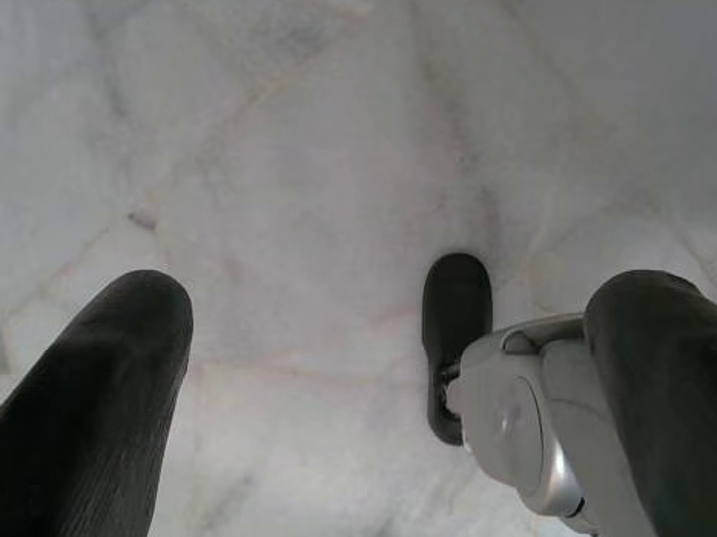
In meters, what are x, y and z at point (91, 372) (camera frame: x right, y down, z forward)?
(-0.030, 0.012, 0.070)

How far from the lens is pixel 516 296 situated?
0.621 meters

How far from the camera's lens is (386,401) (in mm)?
631

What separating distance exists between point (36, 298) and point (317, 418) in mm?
323

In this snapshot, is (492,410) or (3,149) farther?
(3,149)

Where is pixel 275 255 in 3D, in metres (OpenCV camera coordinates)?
(-0.085, -0.013, 0.630)

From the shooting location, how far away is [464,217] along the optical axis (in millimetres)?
619

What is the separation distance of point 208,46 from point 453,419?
0.440 meters

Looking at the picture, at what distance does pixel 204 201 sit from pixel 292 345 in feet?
0.564

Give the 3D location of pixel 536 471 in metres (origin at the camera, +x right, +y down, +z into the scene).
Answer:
(0.077, 0.088, 0.270)

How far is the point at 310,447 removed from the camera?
63.8 centimetres

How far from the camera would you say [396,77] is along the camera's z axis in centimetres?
61.5

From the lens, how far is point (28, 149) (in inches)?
25.25

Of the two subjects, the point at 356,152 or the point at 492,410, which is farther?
the point at 356,152

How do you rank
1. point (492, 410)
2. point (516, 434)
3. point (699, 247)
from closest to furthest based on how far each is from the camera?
point (516, 434) → point (492, 410) → point (699, 247)

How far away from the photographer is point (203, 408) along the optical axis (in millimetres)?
642

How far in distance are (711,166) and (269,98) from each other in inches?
17.24

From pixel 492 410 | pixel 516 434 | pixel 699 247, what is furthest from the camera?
pixel 699 247

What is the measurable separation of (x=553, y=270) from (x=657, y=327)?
55.5 centimetres

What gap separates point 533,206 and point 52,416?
0.594m

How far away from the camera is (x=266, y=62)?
2.034 ft

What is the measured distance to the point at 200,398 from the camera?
64.2cm
